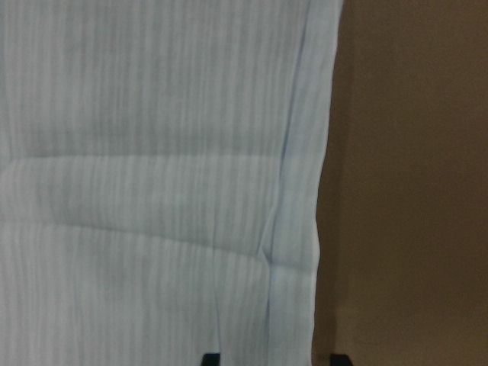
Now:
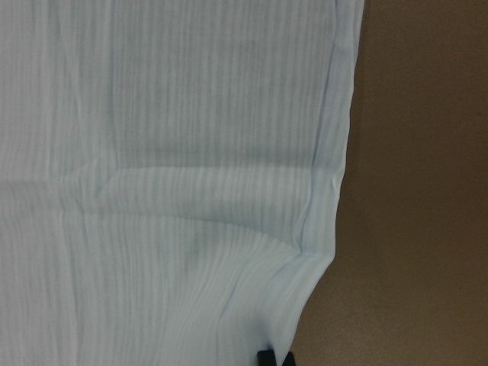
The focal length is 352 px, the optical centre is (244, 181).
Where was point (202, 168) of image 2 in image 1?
[132, 157]
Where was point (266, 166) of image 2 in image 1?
[221, 155]
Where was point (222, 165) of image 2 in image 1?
[160, 153]
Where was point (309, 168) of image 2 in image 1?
[278, 157]
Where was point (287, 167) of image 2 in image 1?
[249, 156]
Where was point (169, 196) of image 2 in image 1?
[86, 196]
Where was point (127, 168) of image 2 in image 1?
[26, 158]
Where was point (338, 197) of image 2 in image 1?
[319, 197]
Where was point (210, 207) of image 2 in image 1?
[144, 211]
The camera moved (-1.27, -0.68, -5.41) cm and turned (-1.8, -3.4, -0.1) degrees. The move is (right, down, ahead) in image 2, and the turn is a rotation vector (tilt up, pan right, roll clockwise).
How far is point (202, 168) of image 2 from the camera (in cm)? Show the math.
In image 1: (132, 157)
Lens distortion: small
Without the rotation = (132, 157) rotated by (1.8, 3.4, 0.1) degrees = (154, 146)
Parallax in x = 154 - 202 = -48 px
Pixels from centre = 154 - 244 = -90 px
Depth = (focal length · move right - pixels from centre · move ahead) / parallax = (352 · (-1.27) - (-90) · (-5.41)) / (-48) = (-447.04 - 486.9) / (-48) = -933.94 / (-48) = 19.5 cm
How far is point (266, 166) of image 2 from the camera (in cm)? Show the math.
In image 1: (221, 155)
Lens distortion: small
Without the rotation = (221, 155) rotated by (1.8, 3.4, 0.1) degrees = (242, 144)
Parallax in x = 242 - 266 = -24 px
Pixels from centre = 242 - 244 = -2 px
Depth = (focal length · move right - pixels from centre · move ahead) / parallax = (352 · (-1.27) - (-2) · (-5.41)) / (-24) = (-447.04 - 10.82) / (-24) = -457.86 / (-24) = 19.1 cm
